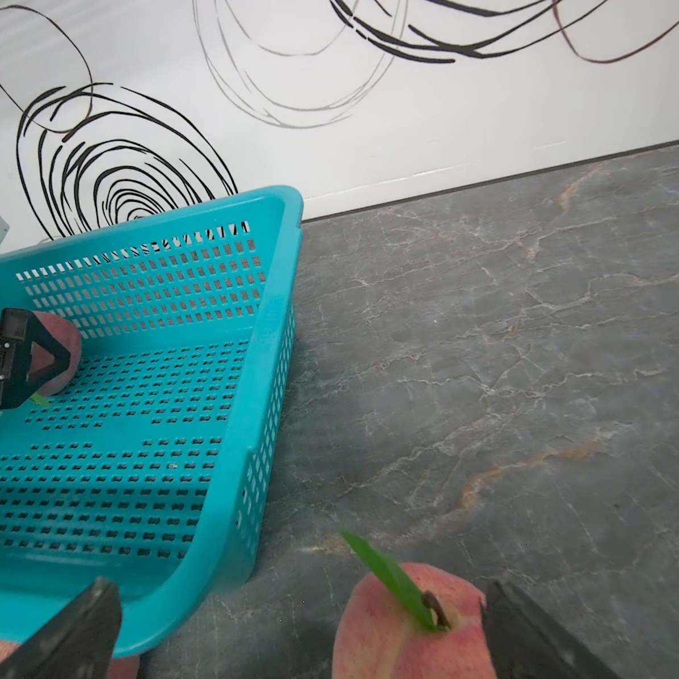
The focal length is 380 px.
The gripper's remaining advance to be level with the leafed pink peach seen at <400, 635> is 0.012 meters.
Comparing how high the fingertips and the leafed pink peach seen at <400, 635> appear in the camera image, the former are higher.
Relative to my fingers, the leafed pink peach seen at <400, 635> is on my right.
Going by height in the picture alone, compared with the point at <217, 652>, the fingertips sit higher.
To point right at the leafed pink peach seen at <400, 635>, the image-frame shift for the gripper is down.
